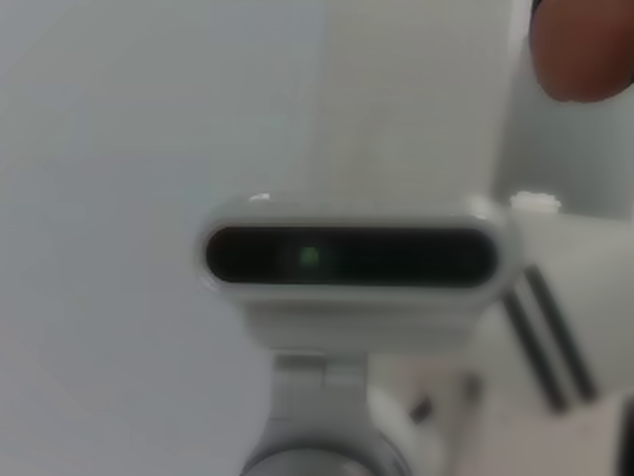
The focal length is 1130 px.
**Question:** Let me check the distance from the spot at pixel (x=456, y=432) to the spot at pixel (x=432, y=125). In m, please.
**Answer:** 0.69

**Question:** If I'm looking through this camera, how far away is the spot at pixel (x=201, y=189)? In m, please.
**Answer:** 0.75

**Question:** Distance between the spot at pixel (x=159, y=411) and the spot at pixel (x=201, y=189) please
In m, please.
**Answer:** 0.15

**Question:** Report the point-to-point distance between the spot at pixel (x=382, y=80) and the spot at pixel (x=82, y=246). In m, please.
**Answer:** 0.70

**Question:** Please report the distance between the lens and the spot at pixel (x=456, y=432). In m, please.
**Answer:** 1.96

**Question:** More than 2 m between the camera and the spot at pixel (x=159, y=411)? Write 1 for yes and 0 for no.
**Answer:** 0

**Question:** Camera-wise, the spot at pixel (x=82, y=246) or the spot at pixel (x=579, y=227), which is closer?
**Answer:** spot at pixel (x=82, y=246)

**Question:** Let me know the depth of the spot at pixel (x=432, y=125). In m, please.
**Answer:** 1.47

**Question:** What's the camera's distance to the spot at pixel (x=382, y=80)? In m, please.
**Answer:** 1.38

